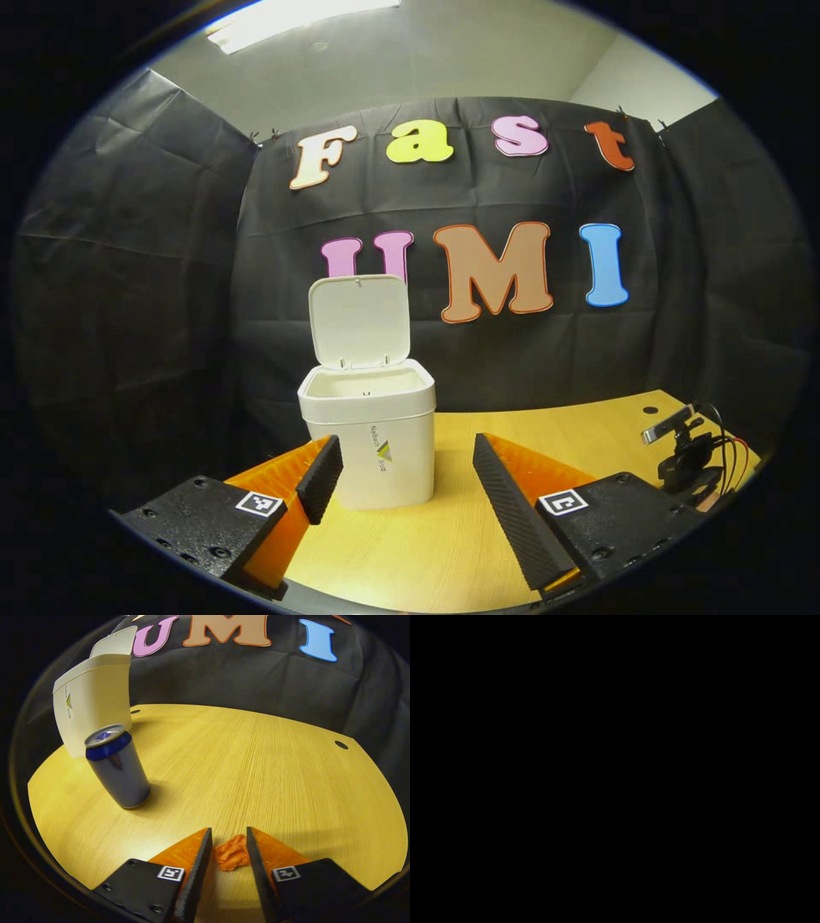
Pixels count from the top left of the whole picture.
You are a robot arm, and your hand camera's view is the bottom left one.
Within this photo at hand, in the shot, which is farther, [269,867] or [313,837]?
[313,837]

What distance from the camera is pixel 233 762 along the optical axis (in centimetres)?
26.7

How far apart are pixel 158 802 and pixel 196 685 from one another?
596 mm

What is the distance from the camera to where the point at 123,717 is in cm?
34.7

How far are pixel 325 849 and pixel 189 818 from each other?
18.6 cm

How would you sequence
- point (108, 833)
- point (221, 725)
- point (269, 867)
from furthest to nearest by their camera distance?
point (221, 725) → point (108, 833) → point (269, 867)

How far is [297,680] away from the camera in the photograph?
40.3 centimetres

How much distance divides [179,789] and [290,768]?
0.203 meters

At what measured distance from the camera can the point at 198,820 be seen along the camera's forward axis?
174 mm

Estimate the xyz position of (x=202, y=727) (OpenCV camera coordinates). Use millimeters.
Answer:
(-8, -125, 392)

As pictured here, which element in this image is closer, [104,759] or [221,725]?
[104,759]

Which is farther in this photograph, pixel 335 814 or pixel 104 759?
pixel 335 814

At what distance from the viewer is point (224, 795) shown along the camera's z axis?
0.671 feet

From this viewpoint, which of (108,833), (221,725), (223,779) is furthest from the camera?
(221,725)

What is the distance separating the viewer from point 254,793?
20.5 centimetres

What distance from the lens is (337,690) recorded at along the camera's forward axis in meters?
0.343

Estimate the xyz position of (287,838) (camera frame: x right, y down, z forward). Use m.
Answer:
(0.096, 0.094, 0.142)

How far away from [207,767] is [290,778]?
14.5 cm

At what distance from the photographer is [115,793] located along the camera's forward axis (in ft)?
0.536

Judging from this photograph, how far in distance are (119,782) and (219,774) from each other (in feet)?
0.489

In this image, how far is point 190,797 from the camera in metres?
0.204

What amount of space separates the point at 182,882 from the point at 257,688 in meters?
0.650

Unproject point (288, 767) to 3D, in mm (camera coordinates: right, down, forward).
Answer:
(156, -5, 253)
